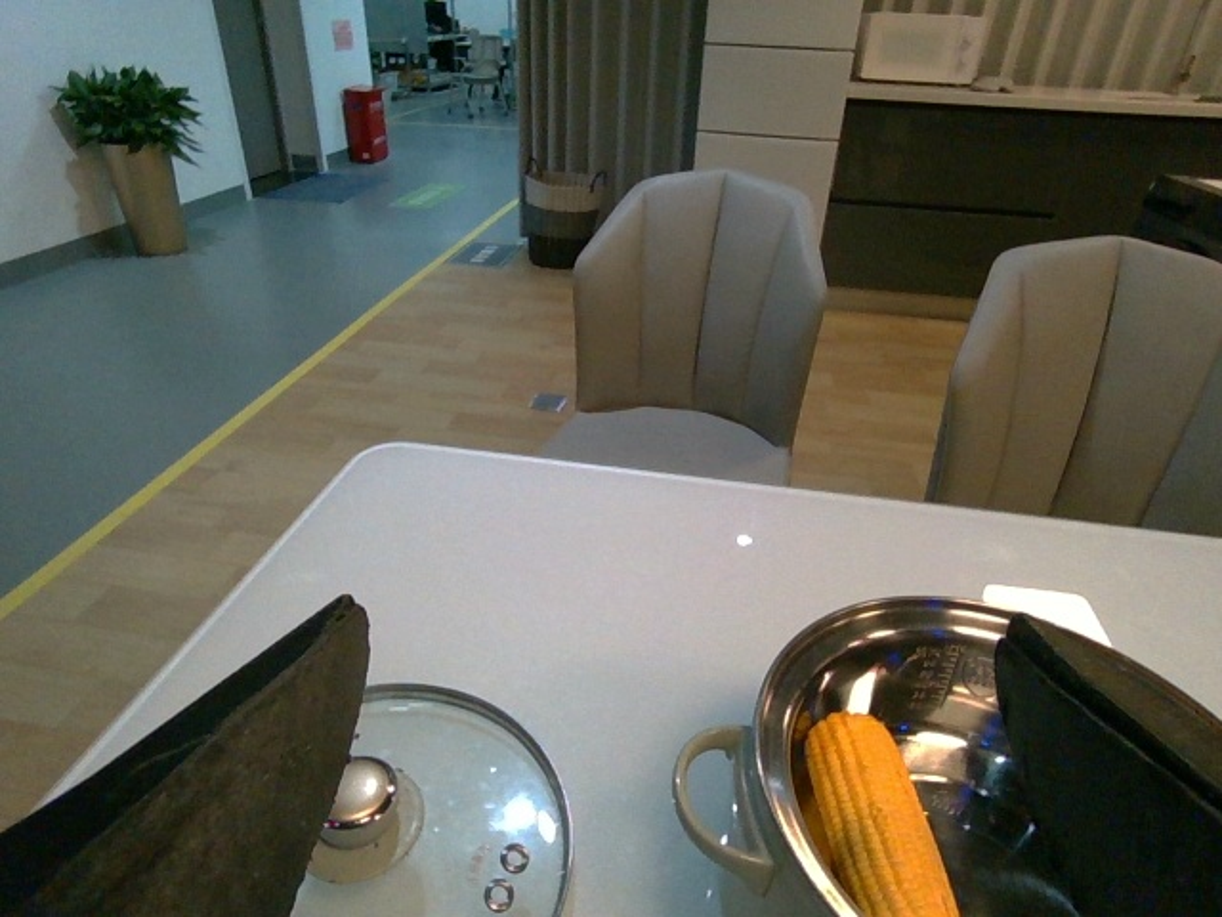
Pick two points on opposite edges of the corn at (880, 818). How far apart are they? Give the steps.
True size ≈ 4.7 cm
Edges: (827, 836), (919, 805)
Size in pixels = sqrt((919 - 827)^2 + (836 - 805)^2) = 97 px
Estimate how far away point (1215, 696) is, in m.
0.577
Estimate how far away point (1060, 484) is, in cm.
121.7
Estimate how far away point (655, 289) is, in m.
1.507
